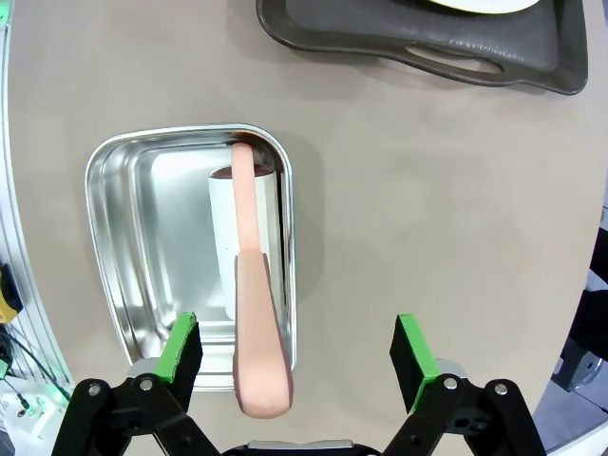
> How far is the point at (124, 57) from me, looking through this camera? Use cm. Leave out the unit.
20.8
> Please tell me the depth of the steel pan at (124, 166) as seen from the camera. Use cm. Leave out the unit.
22.1
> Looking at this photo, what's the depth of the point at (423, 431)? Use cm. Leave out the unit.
7.4
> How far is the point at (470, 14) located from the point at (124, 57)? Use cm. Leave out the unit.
27.1
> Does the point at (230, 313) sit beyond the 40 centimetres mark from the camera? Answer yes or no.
No
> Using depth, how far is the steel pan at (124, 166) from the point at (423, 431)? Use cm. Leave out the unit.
23.8
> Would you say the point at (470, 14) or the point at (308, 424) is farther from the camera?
point at (308, 424)
